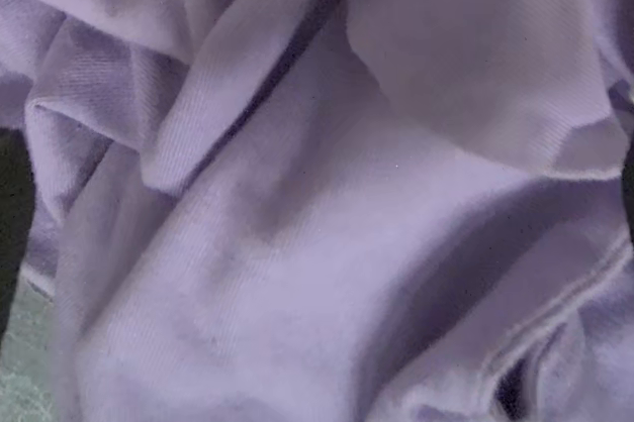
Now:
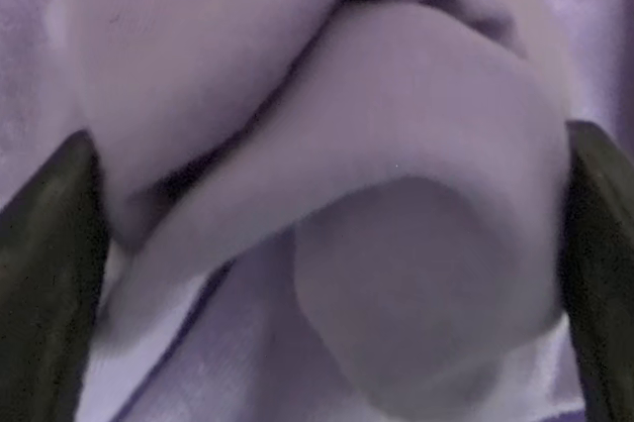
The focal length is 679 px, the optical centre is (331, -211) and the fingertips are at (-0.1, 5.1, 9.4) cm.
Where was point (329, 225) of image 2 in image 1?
out of view
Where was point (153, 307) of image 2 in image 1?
[236, 50]
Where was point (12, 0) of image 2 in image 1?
out of view
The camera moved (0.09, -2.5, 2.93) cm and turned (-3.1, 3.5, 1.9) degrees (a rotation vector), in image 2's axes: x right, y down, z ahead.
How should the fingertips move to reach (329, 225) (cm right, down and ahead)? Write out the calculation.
Same point in image 1: out of view, so can't triangulate
Estimated depth ~ 7.9 cm
Right of the camera ~ 0.0 cm
Down from the camera ~ 4.7 cm
From the fingertips = (right, down, depth) - fingertips = (0.0, 4.7, 7.9) - (-0.1, 5.1, 9.4) = (0.1, -0.4, -1.5) cm
Would the fingertips close on that exact spot? yes
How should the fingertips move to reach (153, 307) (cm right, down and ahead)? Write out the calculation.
Same point in image 1: (236, 50)
Lens distortion: small
With the camera's turn undone = (236, 50) rotated by (3.1, -3.5, -1.9) degrees = (204, 15)
Parallax in y = 15 - 307 = -292 px
Pixels from centre = 15 - (-211) = 226 px
Depth = (focal length * move down - pixels from centre * move ahead) / parallax = (679 * (-2.5) - 226 * 2.93) / (-292) = (-1697.5 - 662.18) / (-292) = -2359.68 / (-292) = 8.1 cm
Right of the camera ~ -2.1 cm
Down from the camera ~ 5.8 cm
From the fingertips = (right, down, depth) - fingertips = (-2.1, 5.8, 8.1) - (-0.1, 5.1, 9.4) = (-2.0, 0.7, -1.3) cm
Would the fingertips close on that exact spot? maybe
